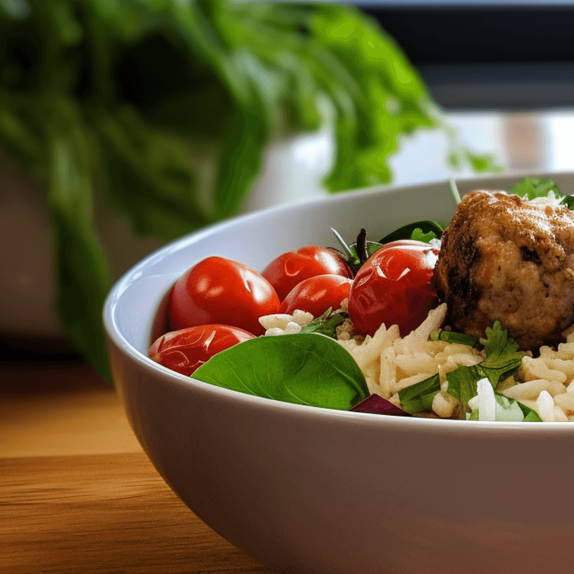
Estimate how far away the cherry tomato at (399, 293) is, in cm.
43.1
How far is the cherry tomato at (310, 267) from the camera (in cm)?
46.6
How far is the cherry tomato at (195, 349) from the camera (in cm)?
42.9
